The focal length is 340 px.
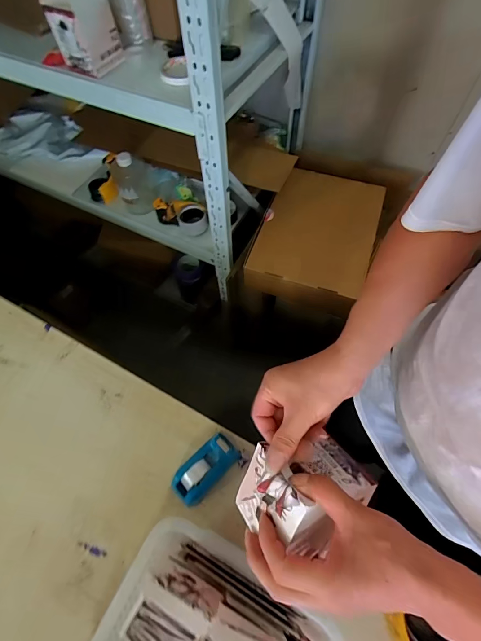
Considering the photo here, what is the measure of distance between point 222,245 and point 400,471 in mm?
653

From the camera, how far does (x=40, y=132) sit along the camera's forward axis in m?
1.176

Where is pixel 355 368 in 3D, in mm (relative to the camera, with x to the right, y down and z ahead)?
(116, 47, 347)

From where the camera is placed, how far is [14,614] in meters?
0.520

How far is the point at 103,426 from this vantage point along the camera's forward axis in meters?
0.619

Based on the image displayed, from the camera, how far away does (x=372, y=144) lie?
1093mm

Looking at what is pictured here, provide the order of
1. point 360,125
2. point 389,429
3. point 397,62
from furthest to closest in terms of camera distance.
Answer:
point 360,125, point 397,62, point 389,429

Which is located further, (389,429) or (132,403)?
(132,403)

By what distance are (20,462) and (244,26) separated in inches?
37.85

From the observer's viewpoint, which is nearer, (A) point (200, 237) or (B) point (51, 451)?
(B) point (51, 451)

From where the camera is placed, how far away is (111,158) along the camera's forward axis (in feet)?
3.554

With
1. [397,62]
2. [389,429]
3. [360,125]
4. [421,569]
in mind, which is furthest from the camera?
[360,125]

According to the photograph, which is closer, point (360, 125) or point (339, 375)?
point (339, 375)

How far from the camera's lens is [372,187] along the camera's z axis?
101.6cm

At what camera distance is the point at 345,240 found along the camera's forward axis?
1.089 meters

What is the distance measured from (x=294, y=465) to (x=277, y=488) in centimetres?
3.3

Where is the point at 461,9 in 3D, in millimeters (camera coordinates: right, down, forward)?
(487, -687, 710)

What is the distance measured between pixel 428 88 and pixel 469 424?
101.4cm

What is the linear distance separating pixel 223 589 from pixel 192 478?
140 millimetres

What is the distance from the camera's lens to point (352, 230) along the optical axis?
107.4 cm

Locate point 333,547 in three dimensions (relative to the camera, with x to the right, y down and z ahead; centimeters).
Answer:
(7.9, 19.2, 29.9)

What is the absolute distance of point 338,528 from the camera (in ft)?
1.004

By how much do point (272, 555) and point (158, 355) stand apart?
1323mm
